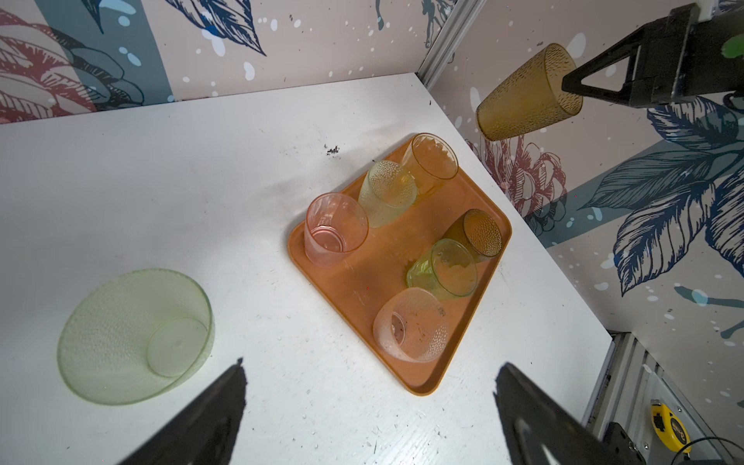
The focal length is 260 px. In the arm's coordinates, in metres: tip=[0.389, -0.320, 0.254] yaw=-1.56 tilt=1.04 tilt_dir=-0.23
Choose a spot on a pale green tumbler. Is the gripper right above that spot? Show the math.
Pale green tumbler: pixel (145, 346)
Going straight down, the gripper lands at: (286, 387)
Gap right in the picture ≈ -0.137 m
Gap up in the picture ≈ 0.033 m
Picture right, in the arm's axes = (cos(yaw), sin(yaw)) = (cos(-1.56), sin(-1.56)) = (0.011, -1.000)
Picture up, in the arm's axes = (-sin(yaw), cos(yaw)) = (1.000, 0.011)
Move = gap right × picture right + gap up × picture up = -0.137 × (0.011, -1.000) + 0.033 × (1.000, 0.011) = (0.031, 0.137) m
Goal = tip + move = (0.389, -0.320) + (0.031, 0.137) = (0.420, -0.183) m
Distance to move = √(0.031² + 0.137²) = 0.140 m
Lined up (within 0.02 m)? 0.140 ≥ 0.02, so no
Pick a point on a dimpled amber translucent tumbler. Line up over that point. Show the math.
Dimpled amber translucent tumbler: pixel (528, 102)
Going straight down, the gripper lands at: (286, 387)
Gap right in the picture ≈ 0.196 m
Gap up in the picture ≈ 0.252 m
Picture right, in the arm's axes = (cos(yaw), sin(yaw)) = (cos(-1.56), sin(-1.56)) = (0.011, -1.000)
Picture up, in the arm's axes = (-sin(yaw), cos(yaw)) = (1.000, 0.011)
Move = gap right × picture right + gap up × picture up = 0.196 × (0.011, -1.000) + 0.252 × (1.000, 0.011) = (0.254, -0.193) m
Goal = tip + move = (0.389, -0.320) + (0.254, -0.193) = (0.643, -0.513) m
Distance to move = √(0.254² + (-0.193)²) = 0.319 m
Lined up before moving (within 0.02 m)? 0.319 ≥ 0.02, so no
